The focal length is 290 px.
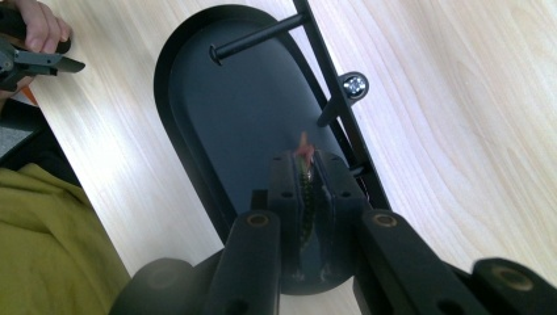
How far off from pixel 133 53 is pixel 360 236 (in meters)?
0.326

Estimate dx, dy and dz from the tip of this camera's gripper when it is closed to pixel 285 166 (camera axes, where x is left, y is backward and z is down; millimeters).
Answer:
(6, 15, -4)

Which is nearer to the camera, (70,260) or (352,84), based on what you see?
(352,84)

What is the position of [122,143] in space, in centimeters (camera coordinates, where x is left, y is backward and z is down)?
(17.2, -31.5, -1.5)

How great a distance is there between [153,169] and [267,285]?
297 mm

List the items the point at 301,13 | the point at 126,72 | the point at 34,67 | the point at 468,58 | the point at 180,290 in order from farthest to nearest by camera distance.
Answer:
the point at 126,72
the point at 468,58
the point at 34,67
the point at 301,13
the point at 180,290

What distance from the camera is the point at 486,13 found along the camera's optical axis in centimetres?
27.8

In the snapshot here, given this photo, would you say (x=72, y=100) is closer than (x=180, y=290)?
No

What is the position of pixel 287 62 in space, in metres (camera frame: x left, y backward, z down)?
(-0.009, -0.294, -0.098)

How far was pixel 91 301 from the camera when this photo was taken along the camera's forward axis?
1.172 feet

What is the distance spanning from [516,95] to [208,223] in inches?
13.44

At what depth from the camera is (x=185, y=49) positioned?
11.85 inches

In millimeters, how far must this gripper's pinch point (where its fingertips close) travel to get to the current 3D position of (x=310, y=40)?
59

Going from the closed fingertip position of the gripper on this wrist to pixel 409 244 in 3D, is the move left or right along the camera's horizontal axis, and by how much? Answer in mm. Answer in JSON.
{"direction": "right", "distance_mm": 19}

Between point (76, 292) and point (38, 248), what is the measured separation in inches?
2.79

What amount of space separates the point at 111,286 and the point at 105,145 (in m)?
0.185

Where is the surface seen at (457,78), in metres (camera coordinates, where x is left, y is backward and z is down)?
(-0.179, -0.283, -0.079)

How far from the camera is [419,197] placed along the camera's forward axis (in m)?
0.293

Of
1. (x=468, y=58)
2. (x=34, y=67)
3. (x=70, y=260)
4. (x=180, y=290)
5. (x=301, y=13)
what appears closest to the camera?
(x=180, y=290)

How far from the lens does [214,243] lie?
1.032ft

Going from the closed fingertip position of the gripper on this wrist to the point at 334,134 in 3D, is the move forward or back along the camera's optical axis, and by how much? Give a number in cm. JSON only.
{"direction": "forward", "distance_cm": 18.1}

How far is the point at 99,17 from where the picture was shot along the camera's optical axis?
1.015 ft

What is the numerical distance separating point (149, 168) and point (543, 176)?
1.335 ft

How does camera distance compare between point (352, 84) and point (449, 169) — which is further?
point (449, 169)

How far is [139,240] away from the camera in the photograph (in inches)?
12.58

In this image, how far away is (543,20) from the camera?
0.898 feet

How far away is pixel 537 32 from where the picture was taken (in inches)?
10.80
